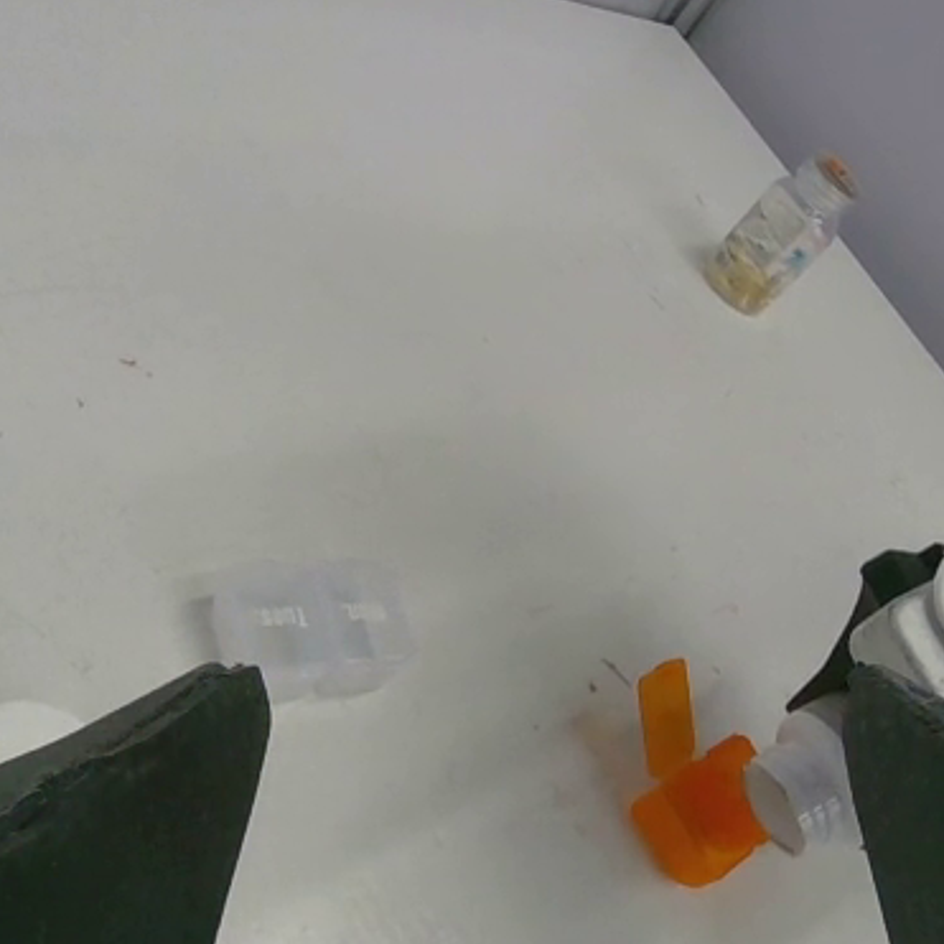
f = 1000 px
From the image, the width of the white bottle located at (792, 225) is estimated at 4.9 centimeters.
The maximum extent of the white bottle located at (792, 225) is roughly 10.2 centimeters.
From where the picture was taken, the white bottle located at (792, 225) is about 59.1 centimeters away.
